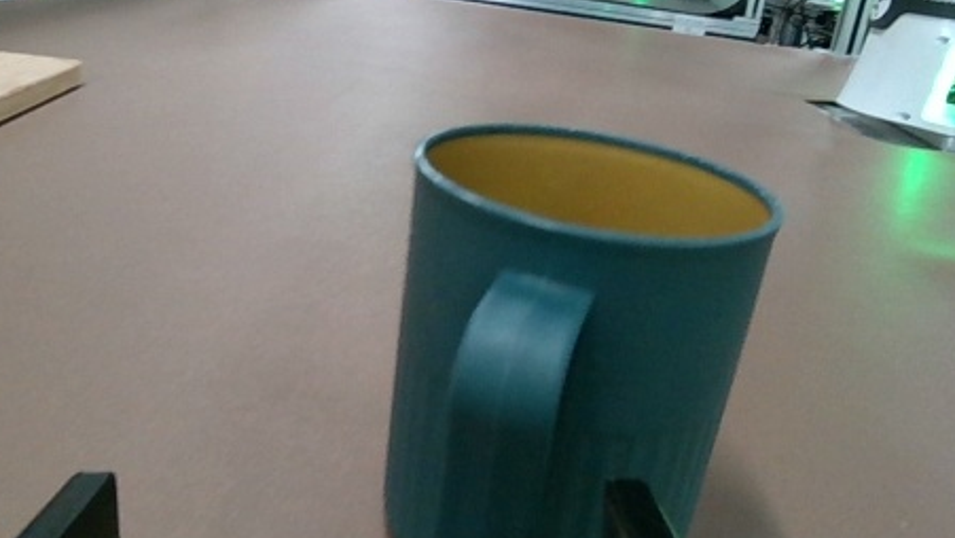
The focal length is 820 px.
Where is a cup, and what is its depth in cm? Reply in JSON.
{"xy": [589, 265], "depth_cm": 14.6}
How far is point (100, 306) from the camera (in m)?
0.289
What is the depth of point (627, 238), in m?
0.146
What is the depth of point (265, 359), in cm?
26.9
